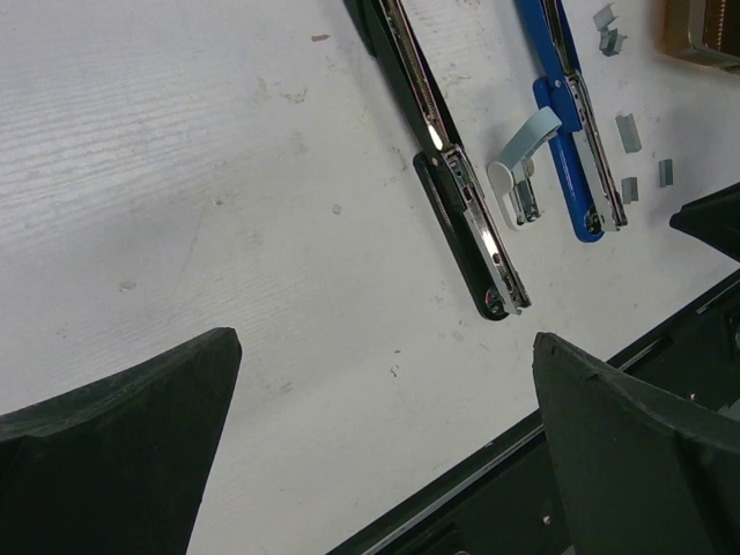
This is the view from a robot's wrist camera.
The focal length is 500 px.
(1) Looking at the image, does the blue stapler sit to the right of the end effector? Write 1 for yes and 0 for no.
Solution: 1
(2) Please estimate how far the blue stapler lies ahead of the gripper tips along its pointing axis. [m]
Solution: It's 0.253 metres.
